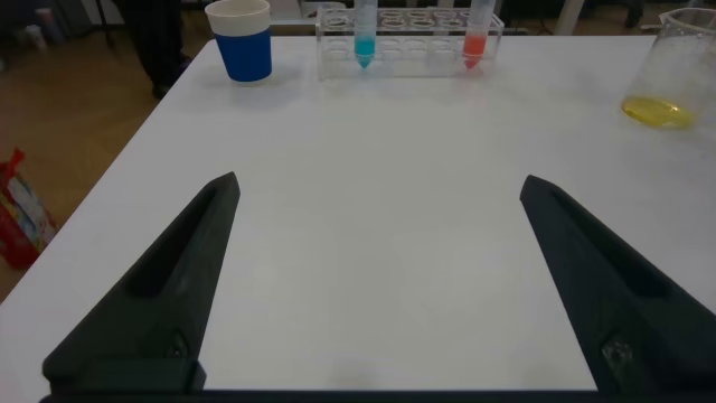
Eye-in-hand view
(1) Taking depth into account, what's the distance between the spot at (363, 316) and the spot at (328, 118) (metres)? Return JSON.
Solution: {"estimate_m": 0.252}
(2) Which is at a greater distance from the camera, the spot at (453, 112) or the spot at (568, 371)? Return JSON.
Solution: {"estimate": "spot at (453, 112)"}
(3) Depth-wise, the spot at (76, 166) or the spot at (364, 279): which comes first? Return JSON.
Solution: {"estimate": "spot at (364, 279)"}
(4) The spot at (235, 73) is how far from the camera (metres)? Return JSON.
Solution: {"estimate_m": 0.470}
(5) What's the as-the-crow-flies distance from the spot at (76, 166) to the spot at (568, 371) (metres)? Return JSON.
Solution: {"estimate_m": 1.867}
